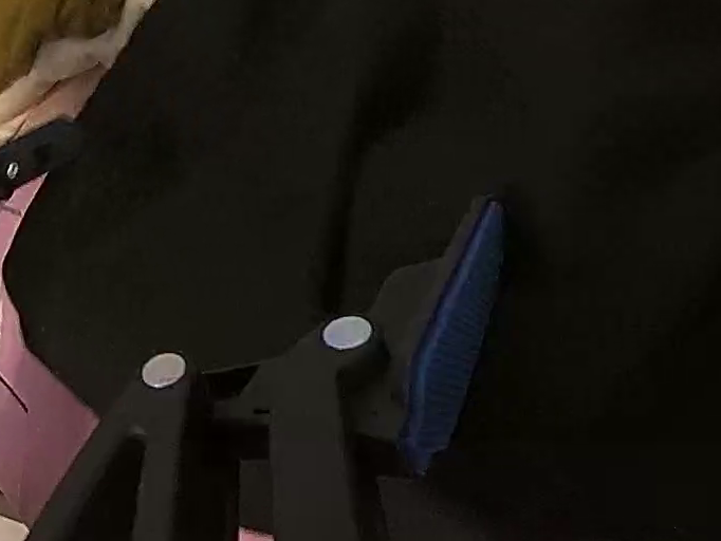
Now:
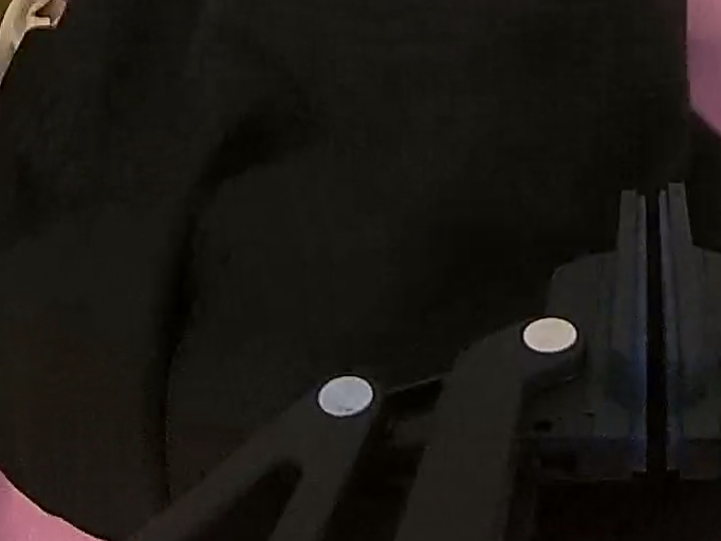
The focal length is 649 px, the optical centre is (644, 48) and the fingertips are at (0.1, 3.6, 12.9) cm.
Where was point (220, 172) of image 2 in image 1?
[370, 116]
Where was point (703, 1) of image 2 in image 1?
out of view
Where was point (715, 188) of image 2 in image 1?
out of view
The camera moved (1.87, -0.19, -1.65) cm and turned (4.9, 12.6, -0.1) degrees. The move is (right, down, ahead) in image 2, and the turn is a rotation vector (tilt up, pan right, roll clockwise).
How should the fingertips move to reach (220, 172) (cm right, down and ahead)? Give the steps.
Match in image 1: (370, 116)
Lens distortion: too large to triangulate
Depth ≈ 16.9 cm
Right of the camera ≈ -13.3 cm
Down from the camera ≈ 3.9 cm
From the fingertips = (right, down, depth) − fingertips = (-13.3, 3.9, 16.9) − (0.1, 3.6, 12.9) = (-13.4, 0.3, 4.0) cm
Between the fingers? no
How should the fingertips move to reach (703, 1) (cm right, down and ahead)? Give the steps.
Match in image 1: out of view, so can't triangulate
Depth ≈ 23.9 cm
Right of the camera = (x − centre x) × depth ÷ focal length = (703 − 644) × 23.9 ÷ 649 = 2.2 cm
Down from the camera = (y − centre y) × depth ÷ focal length = (1 − 48) × 23.9 ÷ 649 = -1.7 cm
From the fingertips = (right, down, depth) − fingertips = (2.2, -1.7, 23.9) − (0.1, 3.6, 12.9) = (2.1, -5.3, 11.0) cm
Between the fingers? no
